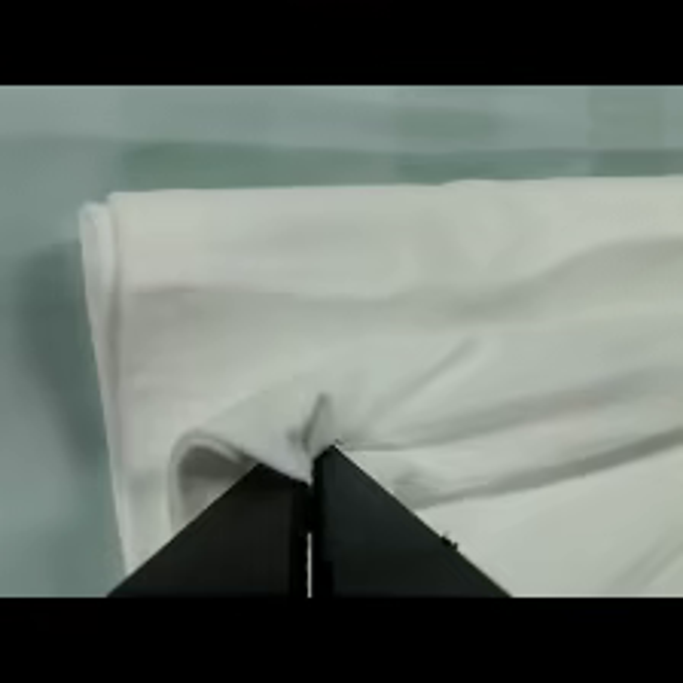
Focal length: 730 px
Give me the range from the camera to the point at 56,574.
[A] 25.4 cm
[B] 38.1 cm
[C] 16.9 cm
C
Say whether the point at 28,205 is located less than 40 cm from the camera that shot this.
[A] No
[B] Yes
B
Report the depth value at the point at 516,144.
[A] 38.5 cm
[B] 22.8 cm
B
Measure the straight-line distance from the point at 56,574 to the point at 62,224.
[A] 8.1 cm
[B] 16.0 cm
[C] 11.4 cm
A
